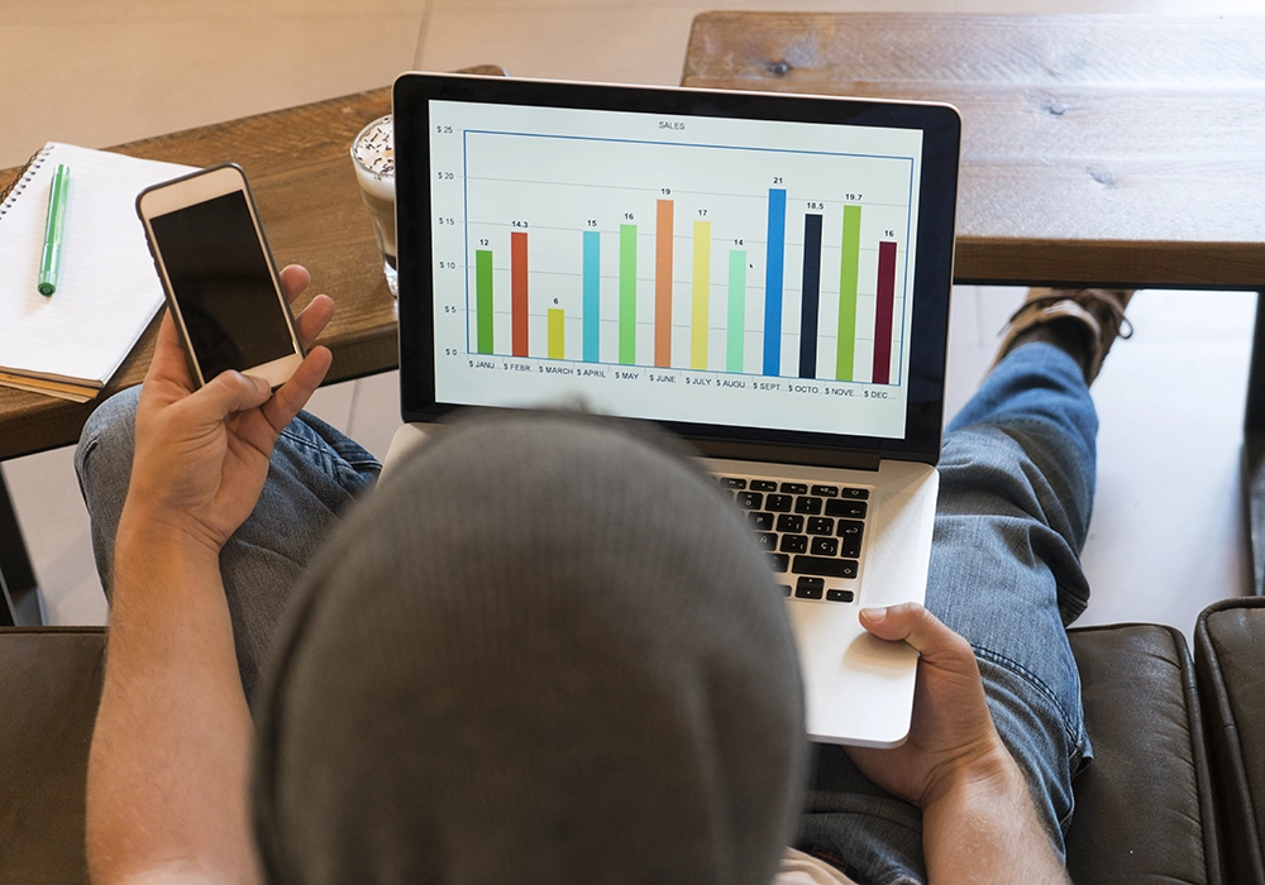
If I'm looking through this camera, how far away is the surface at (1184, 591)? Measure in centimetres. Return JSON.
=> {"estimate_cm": 162.4}
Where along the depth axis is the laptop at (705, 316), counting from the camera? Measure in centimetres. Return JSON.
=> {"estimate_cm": 113.7}
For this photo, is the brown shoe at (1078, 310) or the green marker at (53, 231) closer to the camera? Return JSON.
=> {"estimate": "green marker"}
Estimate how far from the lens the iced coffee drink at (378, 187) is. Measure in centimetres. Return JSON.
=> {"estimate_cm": 118.8}
